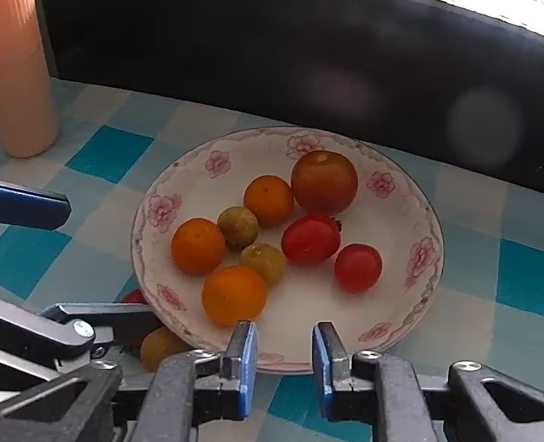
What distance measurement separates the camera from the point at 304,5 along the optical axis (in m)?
0.277

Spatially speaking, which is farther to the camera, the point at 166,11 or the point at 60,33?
the point at 60,33

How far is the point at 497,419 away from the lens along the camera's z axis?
0.210 feet

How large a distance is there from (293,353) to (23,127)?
0.272 meters

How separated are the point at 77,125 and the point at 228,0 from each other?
17.6 cm

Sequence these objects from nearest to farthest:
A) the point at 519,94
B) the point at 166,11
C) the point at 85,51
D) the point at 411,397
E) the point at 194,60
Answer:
the point at 411,397
the point at 519,94
the point at 166,11
the point at 194,60
the point at 85,51

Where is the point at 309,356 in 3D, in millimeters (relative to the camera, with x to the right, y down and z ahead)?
(19, 68, 222)

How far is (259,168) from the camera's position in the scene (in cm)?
31.8

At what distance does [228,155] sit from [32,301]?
0.164 meters

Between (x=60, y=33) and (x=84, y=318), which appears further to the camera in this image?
(x=60, y=33)

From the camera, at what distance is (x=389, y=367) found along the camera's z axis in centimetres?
9.1

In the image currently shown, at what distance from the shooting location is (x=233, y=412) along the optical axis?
0.313ft

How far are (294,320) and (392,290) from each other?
0.059 meters

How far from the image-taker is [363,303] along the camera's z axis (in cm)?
25.4

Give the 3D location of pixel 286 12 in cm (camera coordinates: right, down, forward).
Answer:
(0.9, -14.1, 28.6)

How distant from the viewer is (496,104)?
0.278m

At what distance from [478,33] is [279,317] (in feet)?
0.688

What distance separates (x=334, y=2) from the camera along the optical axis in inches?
10.51

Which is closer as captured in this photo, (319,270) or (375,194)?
(319,270)

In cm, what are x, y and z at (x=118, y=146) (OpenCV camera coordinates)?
(-12.6, -6.1, 35.5)

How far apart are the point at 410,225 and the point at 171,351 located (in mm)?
161

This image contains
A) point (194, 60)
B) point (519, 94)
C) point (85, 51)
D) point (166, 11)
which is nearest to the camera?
point (519, 94)

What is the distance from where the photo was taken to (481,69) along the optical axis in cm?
26.4
